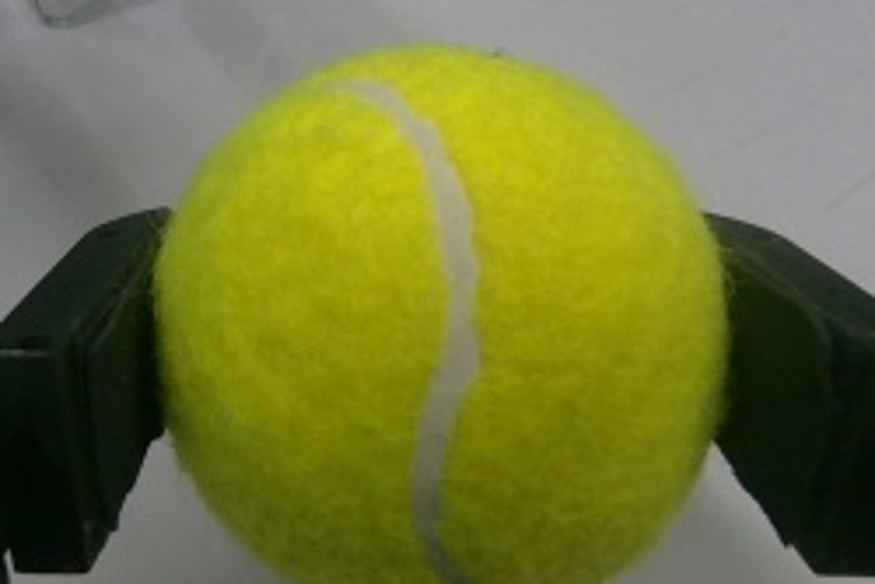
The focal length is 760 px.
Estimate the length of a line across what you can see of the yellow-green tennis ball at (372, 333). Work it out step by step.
Real size ≈ 5.0 cm
Edges: (159, 333), (726, 333)
Size in the image = 726 - 159 = 567 px
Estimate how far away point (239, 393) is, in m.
0.060
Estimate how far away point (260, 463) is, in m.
0.060
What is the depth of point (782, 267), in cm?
7.3
